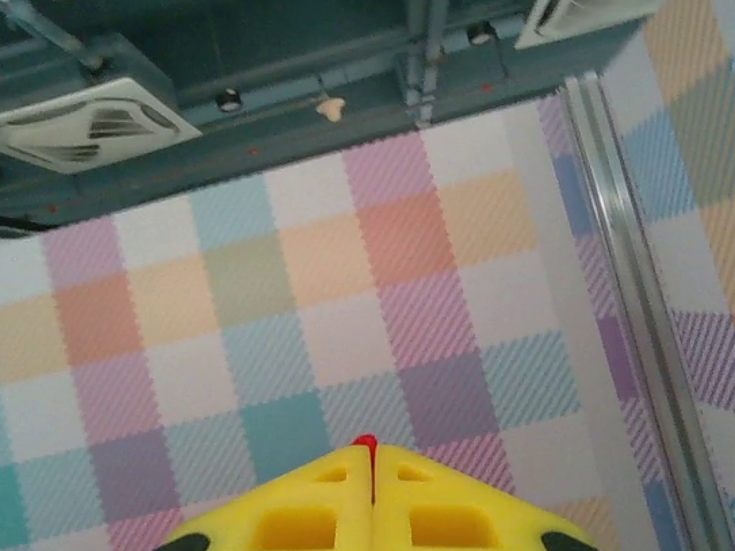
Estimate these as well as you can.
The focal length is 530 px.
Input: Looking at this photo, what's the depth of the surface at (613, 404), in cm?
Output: Roughly 54.9 cm
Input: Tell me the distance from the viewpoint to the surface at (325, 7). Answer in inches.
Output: Roughly 114.0 in
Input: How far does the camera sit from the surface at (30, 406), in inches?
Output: Roughly 22.9 in
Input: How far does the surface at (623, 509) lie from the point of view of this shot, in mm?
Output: Roughly 544 mm
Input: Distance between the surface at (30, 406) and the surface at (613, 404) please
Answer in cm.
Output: Roughly 62.9 cm
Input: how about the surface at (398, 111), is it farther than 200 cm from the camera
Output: Yes
